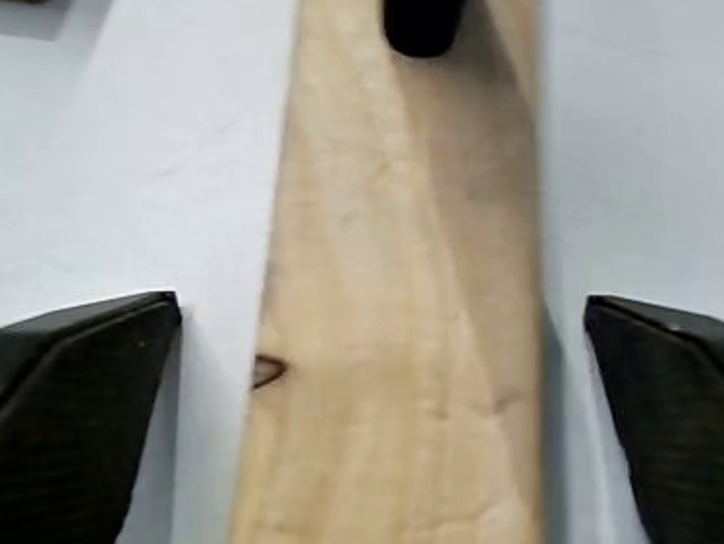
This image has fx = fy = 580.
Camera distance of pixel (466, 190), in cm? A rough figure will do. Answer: It's about 9 cm away.
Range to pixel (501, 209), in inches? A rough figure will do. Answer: 3 in or so.
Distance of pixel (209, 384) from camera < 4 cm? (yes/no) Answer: No
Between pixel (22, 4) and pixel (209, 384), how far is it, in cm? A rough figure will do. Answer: Approximately 9 cm.
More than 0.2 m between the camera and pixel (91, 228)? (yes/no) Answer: No
